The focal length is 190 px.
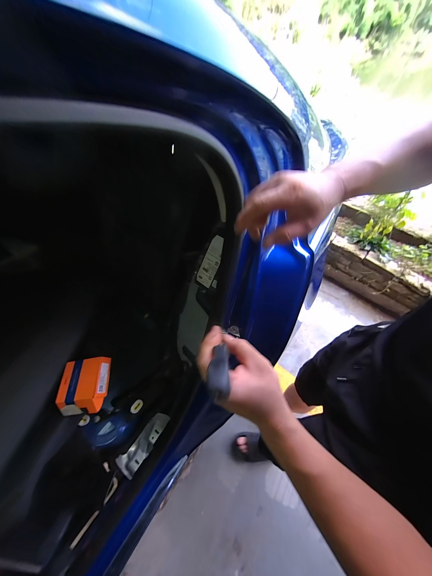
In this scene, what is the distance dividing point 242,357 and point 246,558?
3.657 feet

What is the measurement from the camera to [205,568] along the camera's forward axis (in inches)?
29.92

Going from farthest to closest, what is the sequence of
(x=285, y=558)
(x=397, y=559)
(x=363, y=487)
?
(x=285, y=558) → (x=363, y=487) → (x=397, y=559)

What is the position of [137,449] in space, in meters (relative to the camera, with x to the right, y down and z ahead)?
(-0.280, 0.574, 0.691)

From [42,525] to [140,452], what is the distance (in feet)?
0.995

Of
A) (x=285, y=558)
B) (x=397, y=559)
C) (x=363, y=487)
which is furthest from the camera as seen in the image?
(x=285, y=558)

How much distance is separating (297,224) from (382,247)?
1.543m

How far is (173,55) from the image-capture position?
173mm

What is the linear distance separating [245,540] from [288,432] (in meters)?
1.051

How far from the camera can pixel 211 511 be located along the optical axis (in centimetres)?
85.0

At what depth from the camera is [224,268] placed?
561mm

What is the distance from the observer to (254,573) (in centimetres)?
74.2

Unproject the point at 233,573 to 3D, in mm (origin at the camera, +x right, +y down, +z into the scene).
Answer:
(67, 1093, 745)

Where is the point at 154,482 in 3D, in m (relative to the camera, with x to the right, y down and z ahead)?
(-0.221, 0.695, 0.695)

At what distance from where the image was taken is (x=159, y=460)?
2.307ft

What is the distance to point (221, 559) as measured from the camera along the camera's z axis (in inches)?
30.29

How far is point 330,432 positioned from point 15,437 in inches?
31.70

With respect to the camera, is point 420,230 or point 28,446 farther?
point 420,230

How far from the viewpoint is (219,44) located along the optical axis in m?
0.294

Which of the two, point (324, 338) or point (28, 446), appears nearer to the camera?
point (28, 446)

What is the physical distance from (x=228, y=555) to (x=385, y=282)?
1656 mm

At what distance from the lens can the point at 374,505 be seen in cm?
21.8
